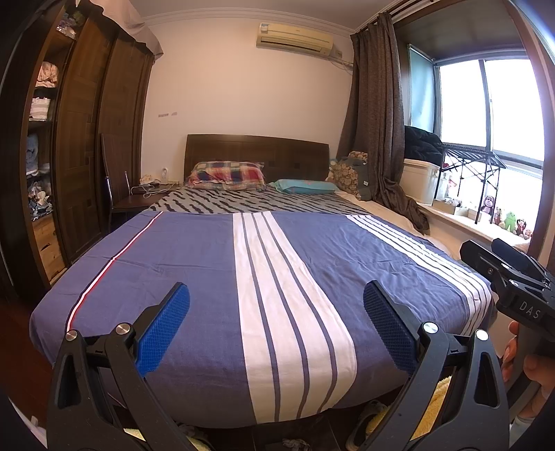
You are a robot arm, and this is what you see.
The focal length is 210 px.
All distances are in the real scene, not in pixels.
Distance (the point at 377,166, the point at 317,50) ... 147 cm.
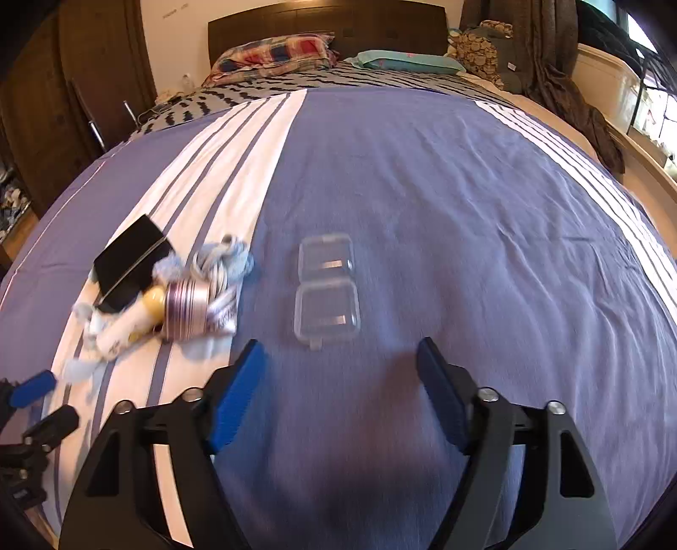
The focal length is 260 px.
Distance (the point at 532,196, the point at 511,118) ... 46 cm.
